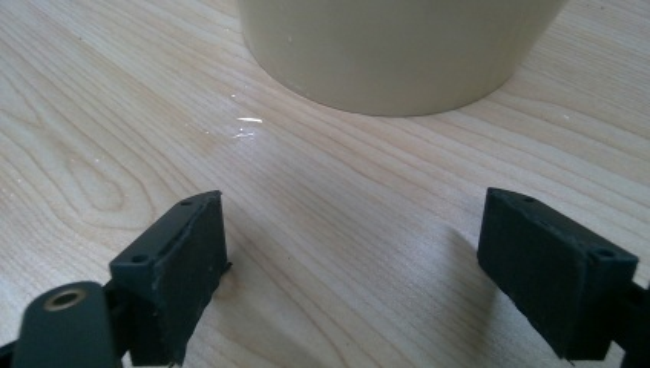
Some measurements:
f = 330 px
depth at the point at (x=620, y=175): 12 centimetres
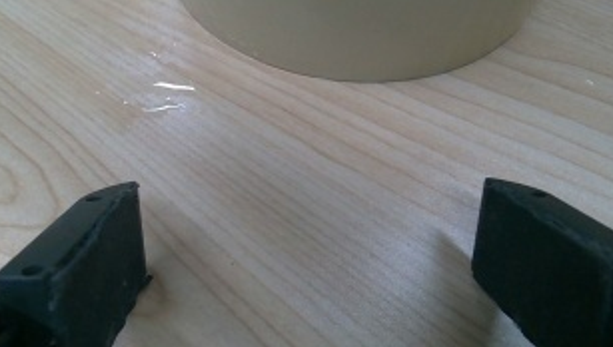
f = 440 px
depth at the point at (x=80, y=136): 12 centimetres
